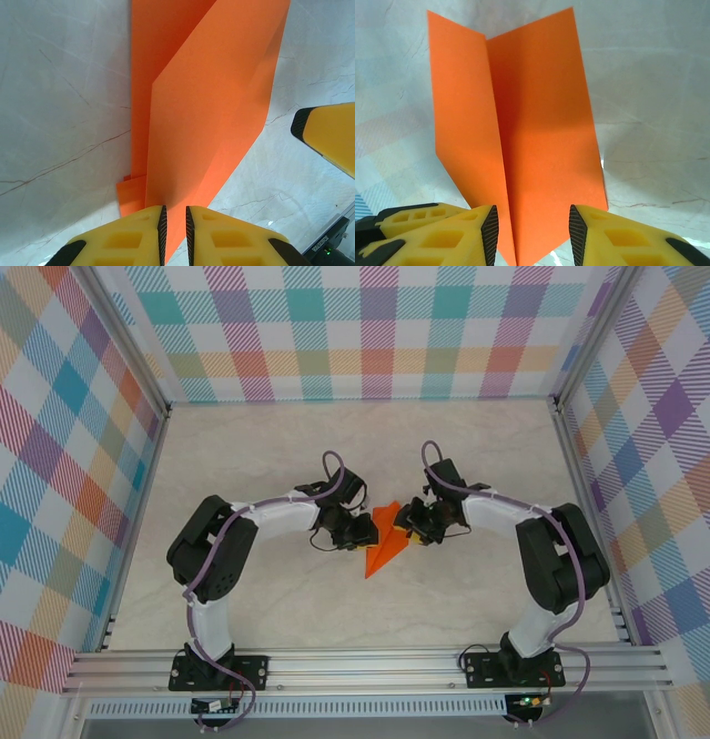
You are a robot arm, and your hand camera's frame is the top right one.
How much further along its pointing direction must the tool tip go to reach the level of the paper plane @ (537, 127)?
Around 0.032 m forward.
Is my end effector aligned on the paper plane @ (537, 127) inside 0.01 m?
No
